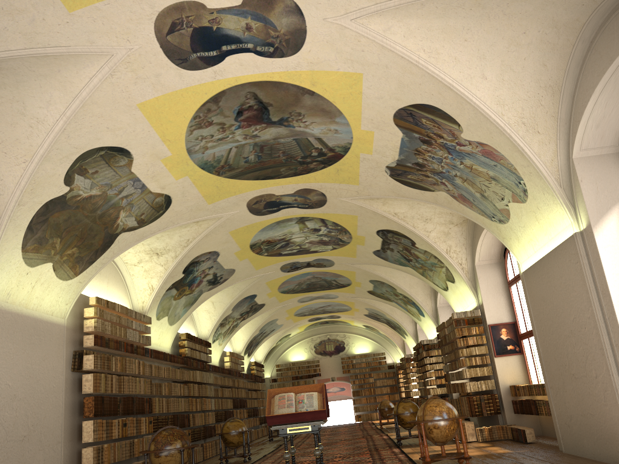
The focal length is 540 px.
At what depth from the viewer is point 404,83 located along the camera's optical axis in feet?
32.1

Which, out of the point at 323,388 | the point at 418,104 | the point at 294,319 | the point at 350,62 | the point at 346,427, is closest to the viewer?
the point at 350,62

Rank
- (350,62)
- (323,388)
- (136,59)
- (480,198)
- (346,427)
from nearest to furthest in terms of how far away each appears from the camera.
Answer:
(136,59)
(350,62)
(323,388)
(480,198)
(346,427)

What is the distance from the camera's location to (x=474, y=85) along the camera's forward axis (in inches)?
364

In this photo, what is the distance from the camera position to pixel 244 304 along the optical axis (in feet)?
86.3

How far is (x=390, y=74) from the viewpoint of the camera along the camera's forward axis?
9.62 m

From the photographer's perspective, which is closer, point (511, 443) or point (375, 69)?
point (375, 69)

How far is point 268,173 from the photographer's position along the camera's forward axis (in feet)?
46.5

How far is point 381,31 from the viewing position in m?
8.62

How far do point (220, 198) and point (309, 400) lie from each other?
6345mm

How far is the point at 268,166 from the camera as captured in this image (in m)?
13.8

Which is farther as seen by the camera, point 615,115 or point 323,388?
point 323,388

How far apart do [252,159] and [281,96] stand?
2.81 m

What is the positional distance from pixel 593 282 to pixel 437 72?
4549mm

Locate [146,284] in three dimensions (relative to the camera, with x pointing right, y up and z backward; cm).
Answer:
(-532, -138, -1749)

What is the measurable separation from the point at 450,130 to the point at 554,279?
3664 mm

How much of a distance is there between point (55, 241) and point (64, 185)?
5.22 feet

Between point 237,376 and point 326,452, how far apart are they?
517 inches

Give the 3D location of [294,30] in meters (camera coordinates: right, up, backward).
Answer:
(-0.25, 3.49, -8.81)

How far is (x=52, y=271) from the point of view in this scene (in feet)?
39.7

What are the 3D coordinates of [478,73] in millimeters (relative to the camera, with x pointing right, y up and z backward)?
(2872, 2879, -9110)

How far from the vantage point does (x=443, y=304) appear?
2458cm

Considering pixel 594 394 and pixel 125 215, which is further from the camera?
pixel 125 215
